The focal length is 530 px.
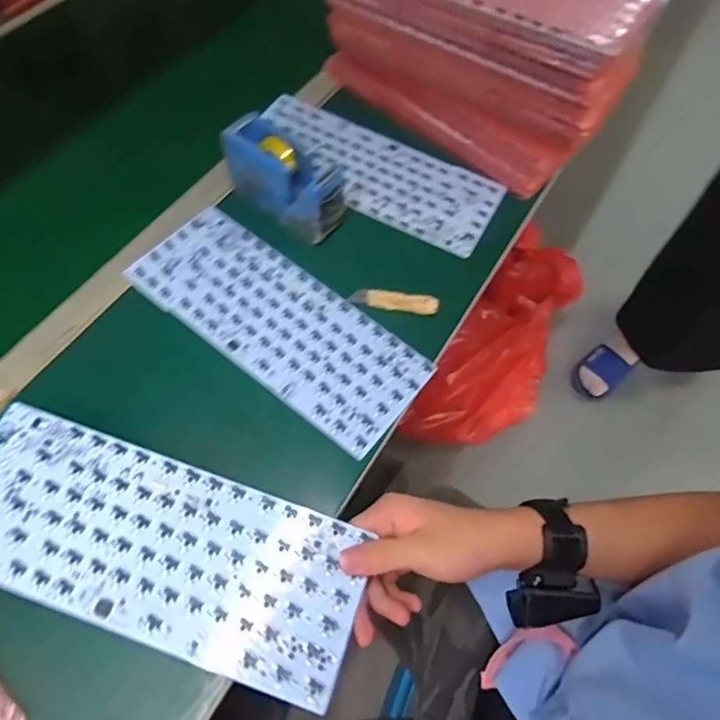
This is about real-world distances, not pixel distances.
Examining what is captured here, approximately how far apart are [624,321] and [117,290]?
114.4cm

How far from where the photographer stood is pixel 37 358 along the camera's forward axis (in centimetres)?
50.4

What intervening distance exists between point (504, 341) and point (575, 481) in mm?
578

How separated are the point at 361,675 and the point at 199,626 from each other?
2.107 feet

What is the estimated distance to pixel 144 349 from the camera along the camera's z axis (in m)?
0.514

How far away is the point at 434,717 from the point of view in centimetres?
49.1

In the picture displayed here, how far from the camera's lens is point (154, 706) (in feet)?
1.271

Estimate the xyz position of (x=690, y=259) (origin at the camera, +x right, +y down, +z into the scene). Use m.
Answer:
(0.664, -0.202, 1.076)

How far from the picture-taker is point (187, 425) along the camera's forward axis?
51.5cm

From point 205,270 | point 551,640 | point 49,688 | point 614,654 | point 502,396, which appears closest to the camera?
point 614,654

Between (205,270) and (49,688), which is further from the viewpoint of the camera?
(205,270)

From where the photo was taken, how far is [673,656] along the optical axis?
29.2 cm

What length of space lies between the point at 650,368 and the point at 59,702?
128.9 cm

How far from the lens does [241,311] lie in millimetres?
534

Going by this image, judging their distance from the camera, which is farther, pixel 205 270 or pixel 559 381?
pixel 559 381

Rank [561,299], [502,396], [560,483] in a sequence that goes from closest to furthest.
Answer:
[502,396] → [561,299] → [560,483]

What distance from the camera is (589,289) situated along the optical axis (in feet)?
4.422

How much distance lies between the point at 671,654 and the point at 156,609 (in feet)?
1.060

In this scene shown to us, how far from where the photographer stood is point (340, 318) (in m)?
0.537

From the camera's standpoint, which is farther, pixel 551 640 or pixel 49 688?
pixel 551 640

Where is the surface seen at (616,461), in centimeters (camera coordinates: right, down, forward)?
(70.0, 27.7, 145.8)

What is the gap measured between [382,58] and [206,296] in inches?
13.51

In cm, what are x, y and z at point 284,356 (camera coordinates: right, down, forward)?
(-7.2, -0.3, 51.3)
